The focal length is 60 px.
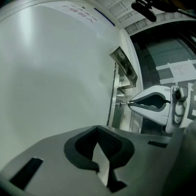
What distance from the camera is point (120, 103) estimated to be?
0.170 metres

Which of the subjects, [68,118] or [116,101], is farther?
[116,101]

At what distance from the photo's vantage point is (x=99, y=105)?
0.132 m

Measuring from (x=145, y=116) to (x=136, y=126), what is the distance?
130 millimetres

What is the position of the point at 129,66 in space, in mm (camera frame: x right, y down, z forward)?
(68, -68, 107)

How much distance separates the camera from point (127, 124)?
0.183 meters

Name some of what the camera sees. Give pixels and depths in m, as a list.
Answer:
- key (121, 103): 0.175 m
- lever handle (125, 70): 0.115 m
- lock plate (114, 115): 0.151 m
- white door (47, 73): 0.067 m

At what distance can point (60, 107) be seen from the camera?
7.9 cm

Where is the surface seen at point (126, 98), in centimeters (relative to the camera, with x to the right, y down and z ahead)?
(11.1, 0.4, 20.9)

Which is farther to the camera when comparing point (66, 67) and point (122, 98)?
point (122, 98)

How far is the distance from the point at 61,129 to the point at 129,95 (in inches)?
9.17

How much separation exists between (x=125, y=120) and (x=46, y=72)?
0.248m

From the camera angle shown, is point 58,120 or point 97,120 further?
point 97,120

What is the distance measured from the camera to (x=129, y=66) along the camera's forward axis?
4.24 inches

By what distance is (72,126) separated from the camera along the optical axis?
3.50 inches

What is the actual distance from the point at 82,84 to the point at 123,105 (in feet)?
0.493

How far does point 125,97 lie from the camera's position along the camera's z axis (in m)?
0.201

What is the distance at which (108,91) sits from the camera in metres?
0.157
